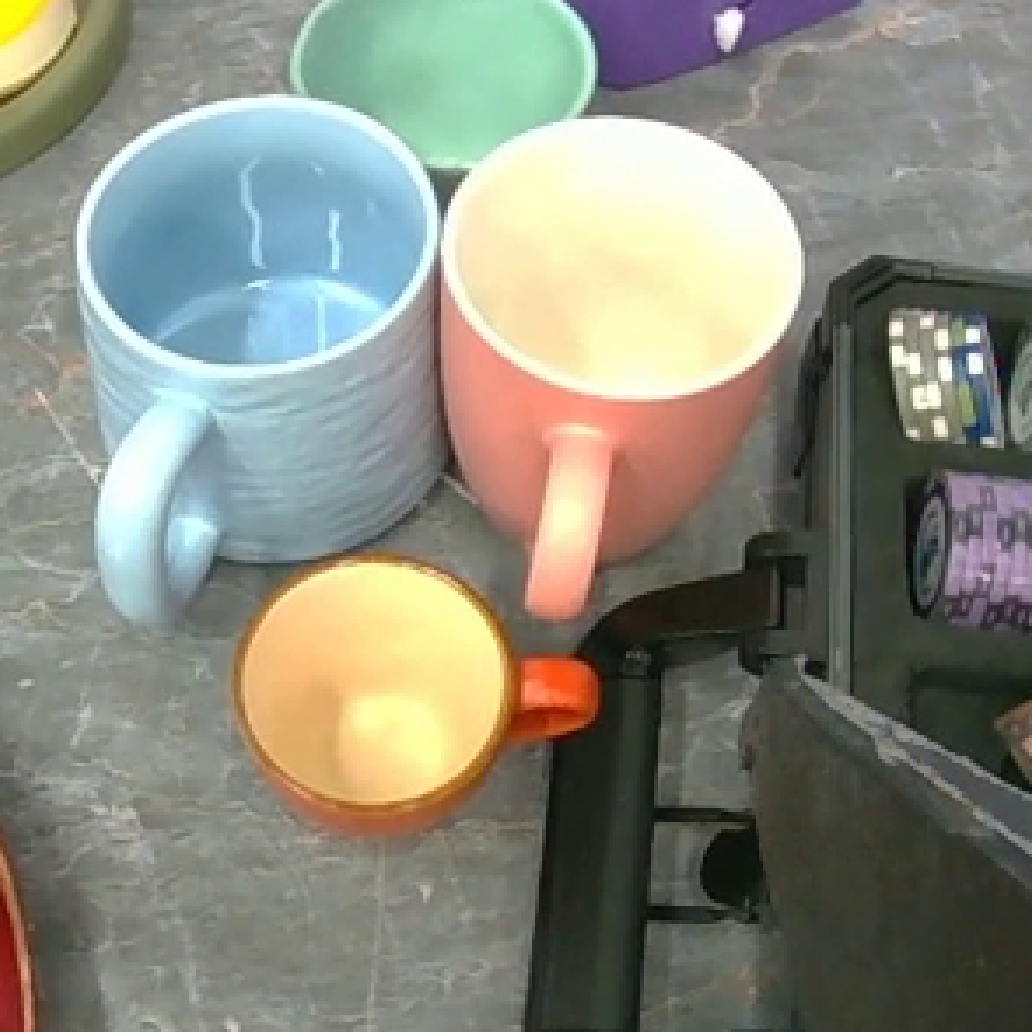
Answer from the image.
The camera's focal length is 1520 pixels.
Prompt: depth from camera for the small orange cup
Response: 348 millimeters

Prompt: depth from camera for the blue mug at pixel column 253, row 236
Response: 423 millimeters

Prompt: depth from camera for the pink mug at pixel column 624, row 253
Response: 368 millimeters

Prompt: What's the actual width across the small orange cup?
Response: 65 millimeters

